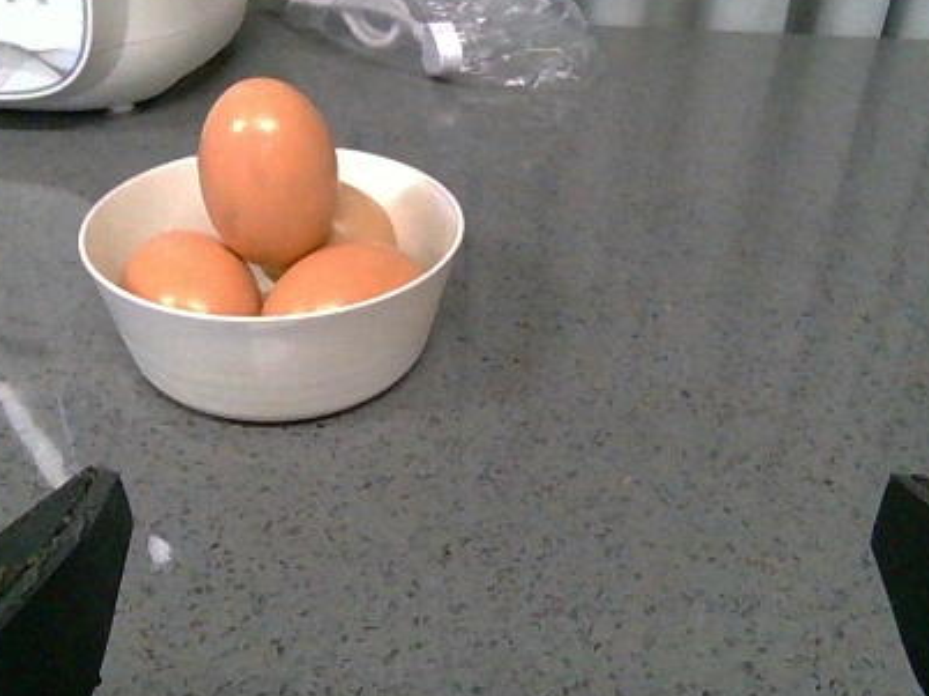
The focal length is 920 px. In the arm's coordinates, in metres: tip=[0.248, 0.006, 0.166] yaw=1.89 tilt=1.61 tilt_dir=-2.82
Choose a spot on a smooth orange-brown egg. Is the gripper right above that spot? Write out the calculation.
Smooth orange-brown egg: pixel (181, 269)
Going straight down, the gripper lands: below the image
Error right in the image ≈ -0.077 m
Error up in the image ≈ 0.163 m
Image right, in the arm's axes = (cos(yaw), sin(yaw)) = (cos(1.89), sin(1.89)) = (-0.314, 0.949)
Image up, in the arm's axes = (-sin(yaw), cos(yaw)) = (-0.949, -0.314)
Move = error right · image right + error up · image up = -0.077 · (-0.314, 0.949) + 0.163 · (-0.949, -0.314) = (-0.131, -0.124) m
Target = tip + move = (0.248, 0.006) + (-0.131, -0.124) = (0.117, -0.118) m
Distance to move = √((-0.131)² + (-0.124)²) = 0.180 m
Lined up (within 0.02 m)? 0.180 ≥ 0.02, so no
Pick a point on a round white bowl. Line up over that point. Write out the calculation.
Round white bowl: pixel (232, 366)
Going straight down, the gripper lands: below the image
Error right in the image ≈ -0.058 m
Error up in the image ≈ 0.136 m
Image right, in the arm's axes = (cos(yaw), sin(yaw)) = (cos(1.89), sin(1.89)) = (-0.314, 0.949)
Image up, in the arm's axes = (-sin(yaw), cos(yaw)) = (-0.949, -0.314)
Move = error right · image right + error up · image up = -0.058 · (-0.314, 0.949) + 0.136 · (-0.949, -0.314) = (-0.111, -0.098) m
Target = tip + move = (0.248, 0.006) + (-0.111, -0.098) = (0.137, -0.092) m
Distance to move = √((-0.111)² + (-0.098)²) = 0.148 m
Lined up to begin with (within 0.02 m)? 0.148 ≥ 0.02, so no
